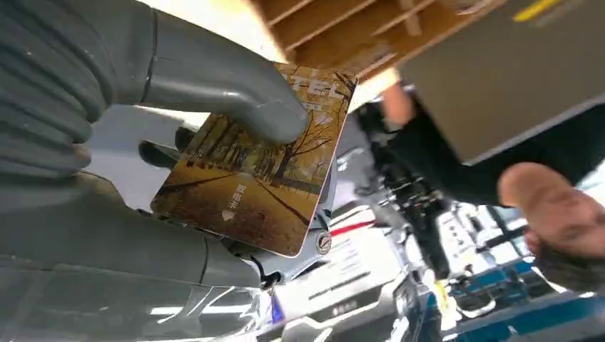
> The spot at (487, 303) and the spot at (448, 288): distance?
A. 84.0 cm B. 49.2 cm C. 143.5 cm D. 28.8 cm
D
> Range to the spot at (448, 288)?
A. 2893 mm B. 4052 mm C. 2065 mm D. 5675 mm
C
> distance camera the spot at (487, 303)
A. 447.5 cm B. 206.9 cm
B
